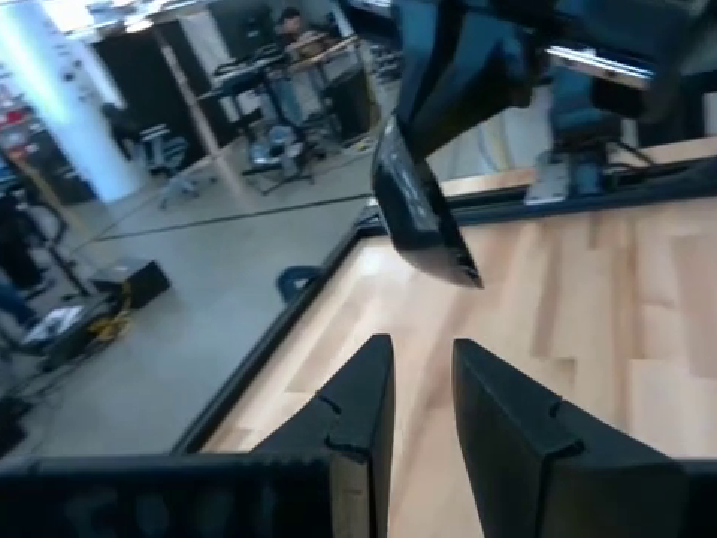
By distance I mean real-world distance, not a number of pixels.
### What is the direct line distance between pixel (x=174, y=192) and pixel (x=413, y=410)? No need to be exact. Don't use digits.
five thousand five hundred thirty-two millimetres

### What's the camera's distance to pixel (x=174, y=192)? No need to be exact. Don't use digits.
five thousand four hundred seventy-six millimetres

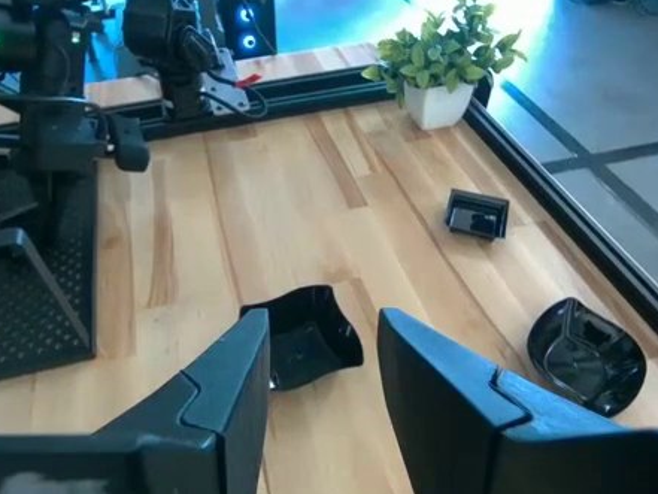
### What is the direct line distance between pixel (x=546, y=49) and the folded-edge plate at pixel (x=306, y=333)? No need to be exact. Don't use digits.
two thousand seven hundred sixty-two millimetres

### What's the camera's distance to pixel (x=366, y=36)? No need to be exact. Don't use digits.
two thousand seven hundred eighty-one millimetres

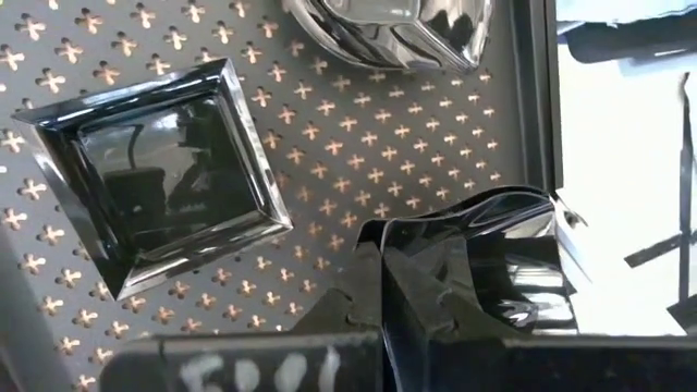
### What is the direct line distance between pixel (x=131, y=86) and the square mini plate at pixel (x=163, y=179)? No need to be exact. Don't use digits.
thirty-three millimetres

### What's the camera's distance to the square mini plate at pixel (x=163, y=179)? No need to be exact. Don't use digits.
one hundred twenty-five millimetres

